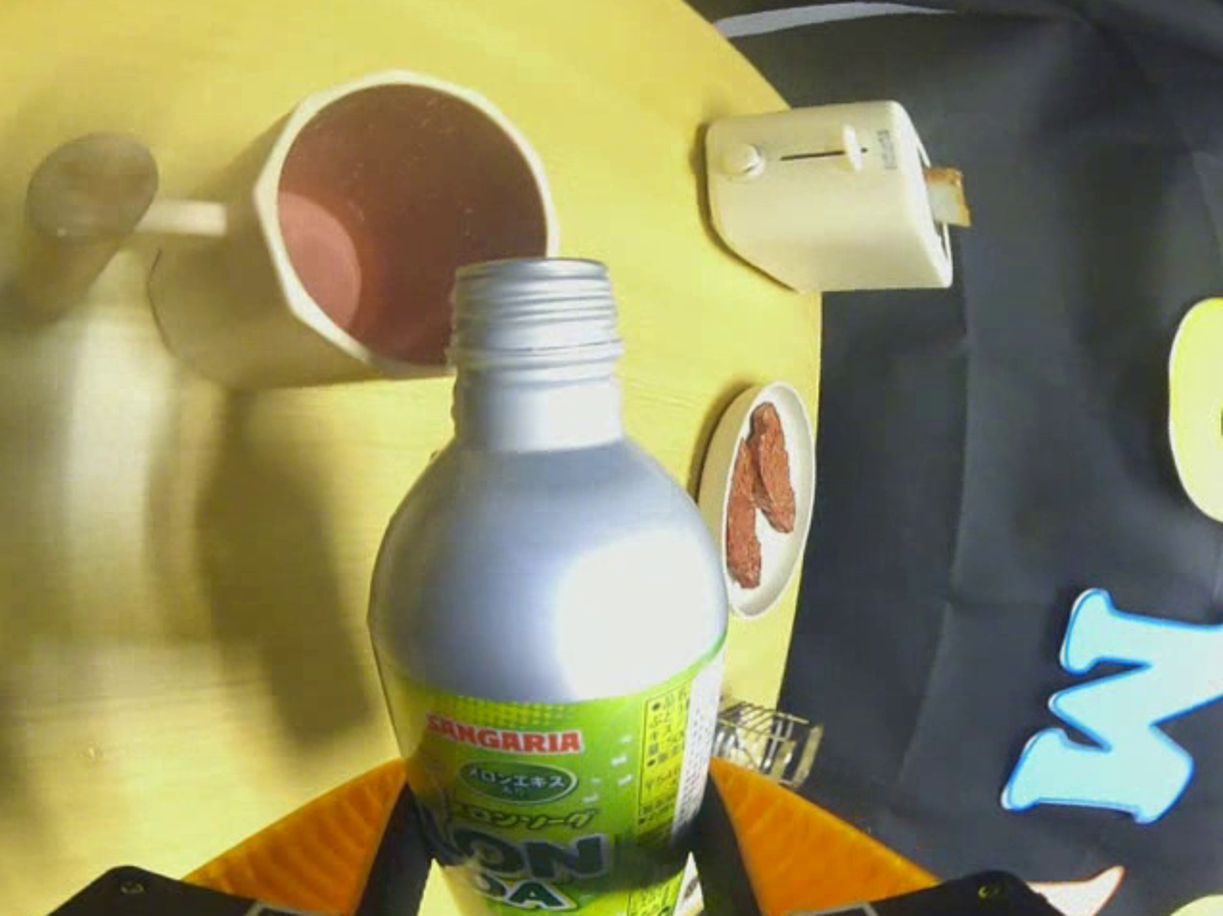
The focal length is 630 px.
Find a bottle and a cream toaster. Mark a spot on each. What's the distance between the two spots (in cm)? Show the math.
Bottle: at (549, 631), depth: about 8.5 cm
Cream toaster: at (832, 194), depth: about 34.8 cm
Offset in the image plane: about 33.4 cm
Depth offset = 34.8 - 8.5 = 26.3 cm
Distance = sqrt(offset in the image plane^2 + depth offset^2) = sqrt(33.4^2 + 26.3^2) = 42.5 cm
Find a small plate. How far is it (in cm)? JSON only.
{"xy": [760, 497], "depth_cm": 49.1}
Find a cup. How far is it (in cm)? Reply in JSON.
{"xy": [367, 229], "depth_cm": 21.6}
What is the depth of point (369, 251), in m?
0.226
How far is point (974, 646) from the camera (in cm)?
61.4
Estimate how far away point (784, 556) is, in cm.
53.8
